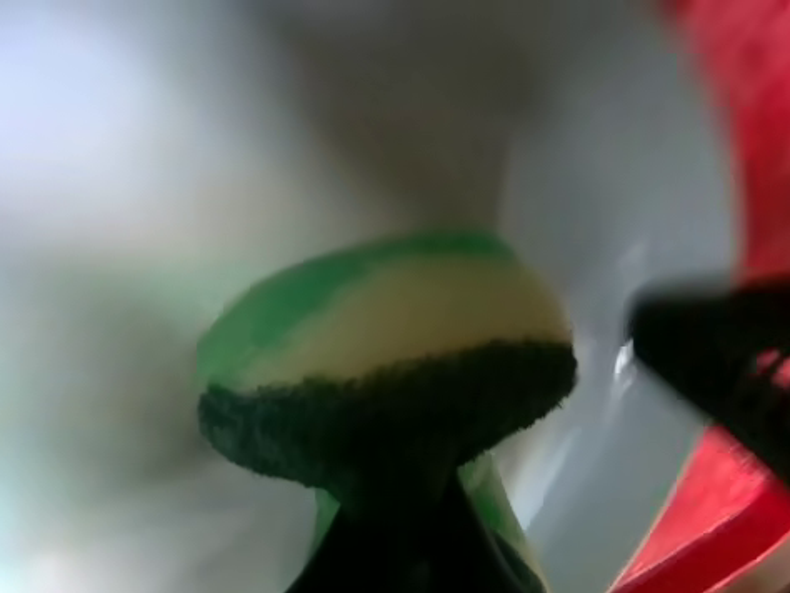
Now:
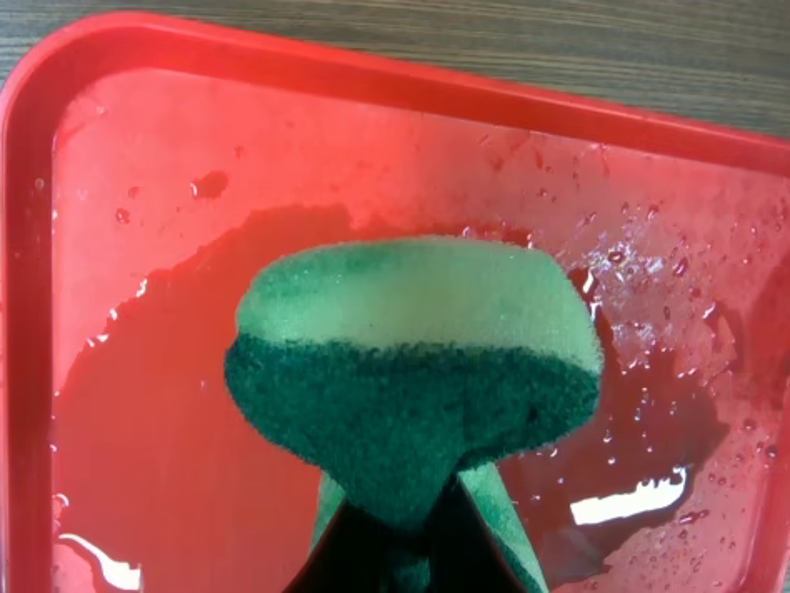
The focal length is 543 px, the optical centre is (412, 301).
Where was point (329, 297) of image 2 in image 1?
moved
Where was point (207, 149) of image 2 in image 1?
out of view
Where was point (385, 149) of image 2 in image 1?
out of view
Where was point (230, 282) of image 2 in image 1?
out of view
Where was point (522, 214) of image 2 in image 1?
out of view
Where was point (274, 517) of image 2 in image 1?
out of view
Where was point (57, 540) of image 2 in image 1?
out of view
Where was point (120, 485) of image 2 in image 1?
out of view
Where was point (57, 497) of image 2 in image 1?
out of view
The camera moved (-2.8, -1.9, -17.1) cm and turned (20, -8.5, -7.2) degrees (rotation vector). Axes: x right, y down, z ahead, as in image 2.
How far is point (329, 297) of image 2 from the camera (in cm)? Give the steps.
In image 1: it moved, so can't triangulate
Estimated depth ~ 7.1 cm
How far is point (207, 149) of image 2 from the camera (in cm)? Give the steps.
In image 1: out of view, so can't triangulate
Estimated depth ~ 20.4 cm
